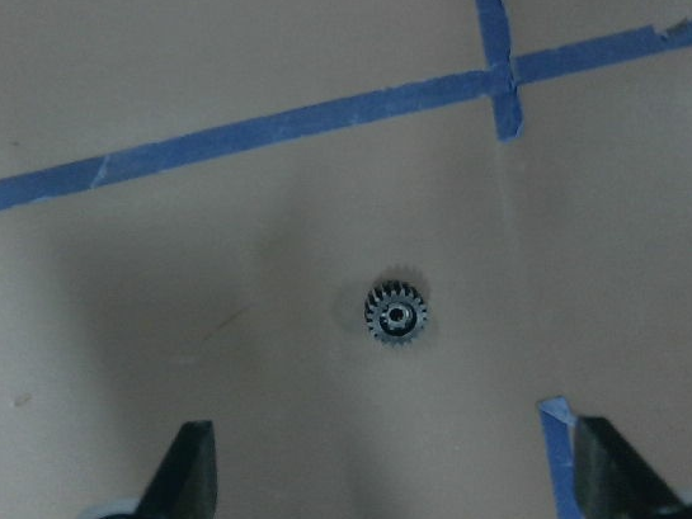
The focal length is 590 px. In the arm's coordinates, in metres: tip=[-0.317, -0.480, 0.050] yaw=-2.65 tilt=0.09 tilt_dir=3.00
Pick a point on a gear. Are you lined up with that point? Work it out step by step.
Gear: at (396, 316)
Spot straight below the gripper: (368, 350)
Error right in the image ≈ 0.010 m
Error up in the image ≈ 0.014 m
Image right, in the arm's axes = (cos(yaw), sin(yaw)) = (cos(-2.65), sin(-2.65)) = (-0.882, -0.472)
Image up, in the arm's axes = (-sin(yaw), cos(yaw)) = (0.472, -0.882)
Move = error right · image right + error up · image up = 0.010 · (-0.882, -0.472) + 0.014 · (0.472, -0.882) = (-0.002, -0.017) m
New position = tip + move = (-0.317, -0.480) + (-0.002, -0.017) = (-0.319, -0.497) m
Distance to move = √((-0.002)² + (-0.017)²) = 0.017 m
Lined up (within 0.02 m)? 0.017 < 0.02, so yes
